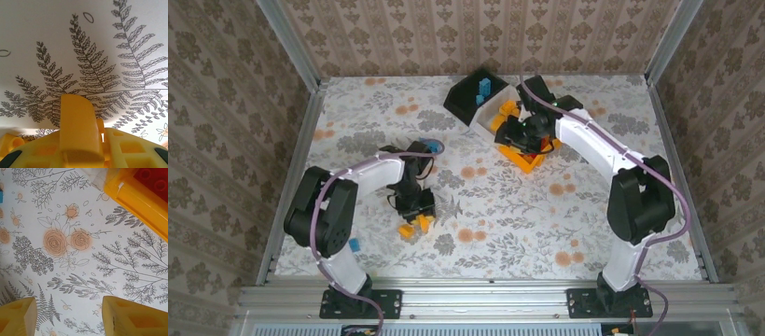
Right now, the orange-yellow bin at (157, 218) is 0.104 meters from the gripper tips.
